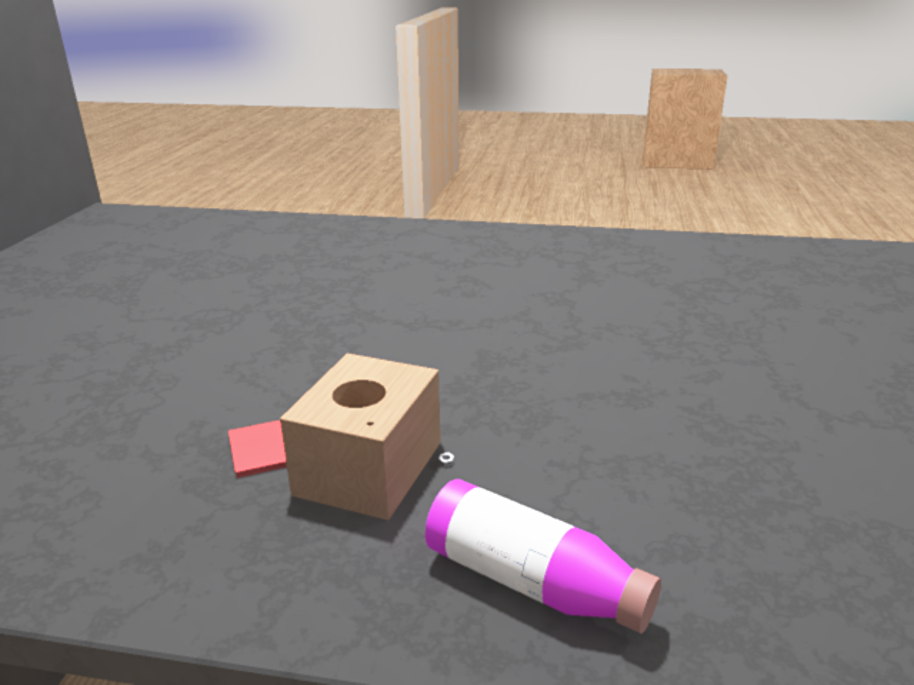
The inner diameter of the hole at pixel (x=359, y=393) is 1.4 inches.
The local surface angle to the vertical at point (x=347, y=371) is 90°.
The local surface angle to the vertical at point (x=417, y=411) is 1°.
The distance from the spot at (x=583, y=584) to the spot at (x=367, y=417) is 6.7 inches.
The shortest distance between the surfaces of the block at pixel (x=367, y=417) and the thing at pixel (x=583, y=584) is 1.7 inches.
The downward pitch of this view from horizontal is 28°.
